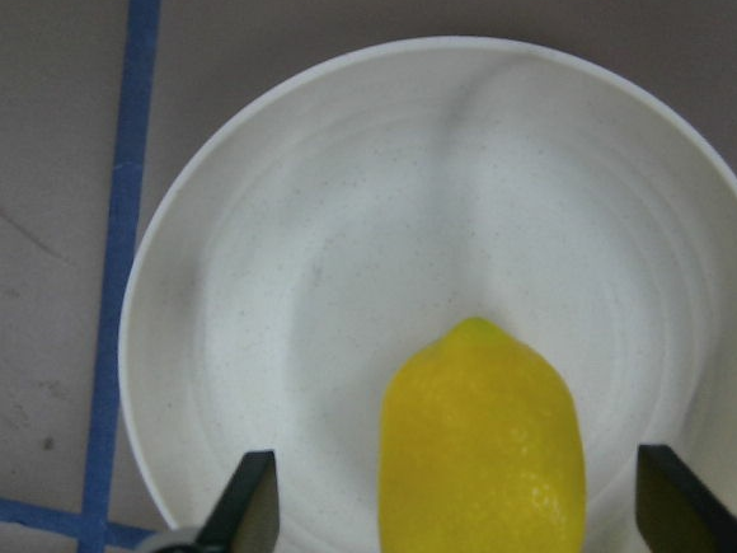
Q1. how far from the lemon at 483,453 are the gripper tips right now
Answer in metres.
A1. 0.021

